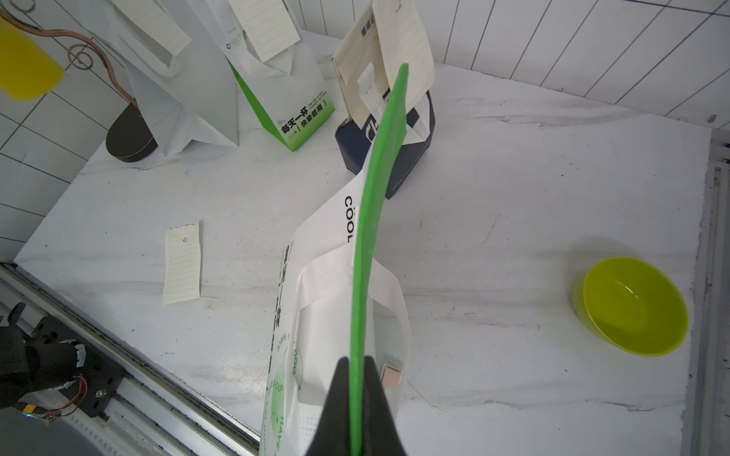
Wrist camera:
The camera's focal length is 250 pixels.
Operator: The loose receipt — how long is it, in millimetres? Reply in plain English.
Robot: It's about 132mm long.
Operator: From the camera's point of view, is the yellow-green bowl or the plain white bag seen at (185, 98) farther away? Reply in plain English.
Robot: It would be the plain white bag.
Operator: which is deeper the loose receipt or the white-and-green bag seen at (366, 220)
Reply in plain English.
Robot: The loose receipt is farther.
